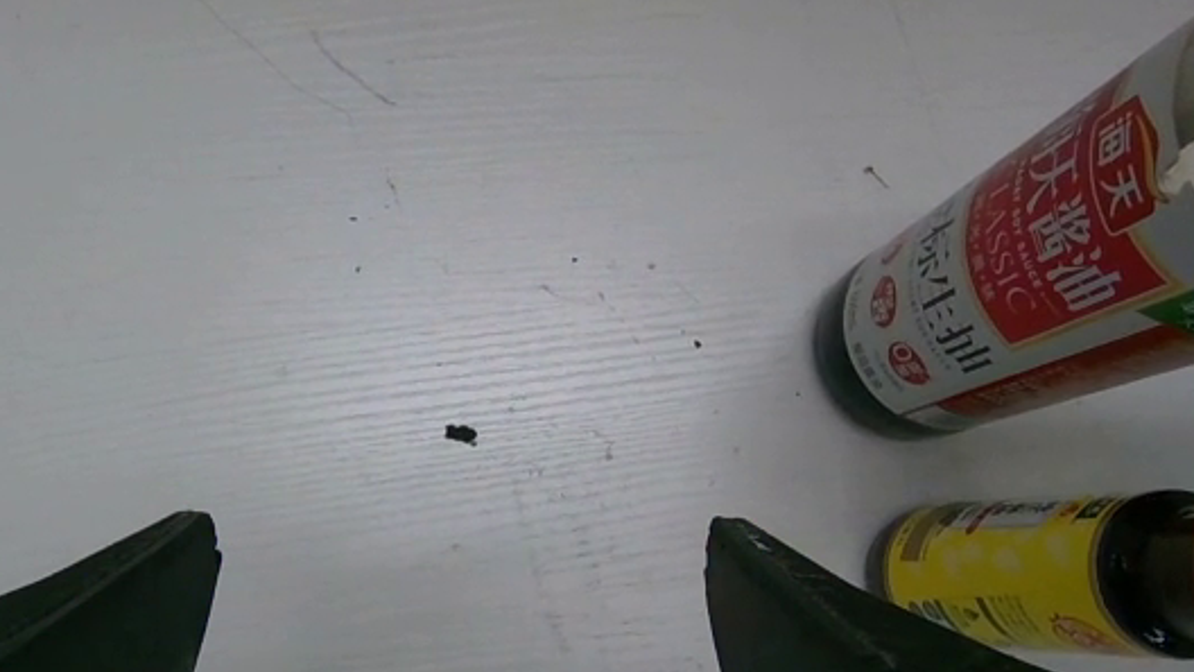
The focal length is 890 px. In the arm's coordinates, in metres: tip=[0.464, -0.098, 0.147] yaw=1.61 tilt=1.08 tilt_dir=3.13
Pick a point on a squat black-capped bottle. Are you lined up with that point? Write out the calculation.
Squat black-capped bottle: at (1120, 573)
Going straight down, the gripper lands at: (435, 572)
Offset right in the picture ≈ 0.144 m
Offset up in the picture ≈ -0.005 m
Picture right, in the arm's axes = (cos(yaw), sin(yaw)) = (cos(1.61), sin(1.61)) = (-0.039, 0.999)
Picture up, in the arm's axes = (-sin(yaw), cos(yaw)) = (-0.999, -0.039)
Move = offset right * picture right + offset up * picture up = 0.144 * (-0.039, 0.999) + (-0.005) * (-0.999, -0.039) = (-0.001, 0.144) m
Target = tip + move = (0.464, -0.098) + (-0.001, 0.144) = (0.463, 0.046) m
Distance to move = sqrt((-0.001)^2 + 0.144^2) = 0.144 m
Lined up (within 0.02 m)? 0.144 >= 0.02, so no
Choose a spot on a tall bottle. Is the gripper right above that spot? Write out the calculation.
Tall bottle: at (1063, 279)
Going straight down, the gripper lands at: (435, 572)
Offset right in the picture ≈ 0.128 m
Offset up in the picture ≈ 0.056 m
Picture right, in the arm's axes = (cos(yaw), sin(yaw)) = (cos(1.61), sin(1.61)) = (-0.039, 0.999)
Picture up, in the arm's axes = (-sin(yaw), cos(yaw)) = (-0.999, -0.039)
Move = offset right * picture right + offset up * picture up = 0.128 * (-0.039, 0.999) + 0.056 * (-0.999, -0.039) = (-0.061, 0.126) m
Target = tip + move = (0.464, -0.098) + (-0.061, 0.126) = (0.403, 0.028) m
Distance to move = sqrt((-0.061)^2 + 0.126^2) = 0.140 m
Lined up (within 0.02 m)? 0.140 >= 0.02, so no
